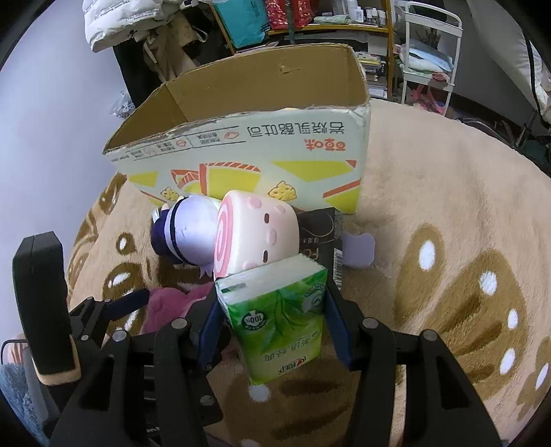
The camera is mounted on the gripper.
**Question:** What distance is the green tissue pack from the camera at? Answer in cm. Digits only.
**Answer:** 9.2

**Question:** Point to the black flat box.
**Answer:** 318,234

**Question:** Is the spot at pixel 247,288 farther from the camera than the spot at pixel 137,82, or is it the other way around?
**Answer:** spot at pixel 137,82

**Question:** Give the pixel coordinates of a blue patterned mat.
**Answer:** No blue patterned mat in this image.

